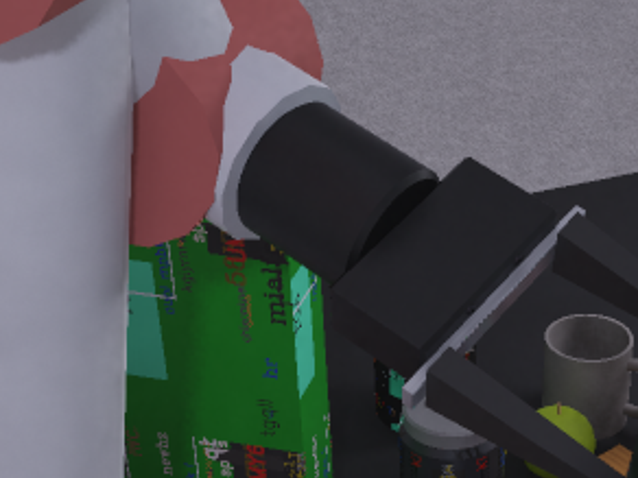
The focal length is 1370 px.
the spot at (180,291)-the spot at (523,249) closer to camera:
spot at (523,249)
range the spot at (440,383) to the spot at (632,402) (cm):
65
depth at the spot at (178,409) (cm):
93
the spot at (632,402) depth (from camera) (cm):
115
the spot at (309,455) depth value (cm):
92
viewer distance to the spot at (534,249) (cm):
59
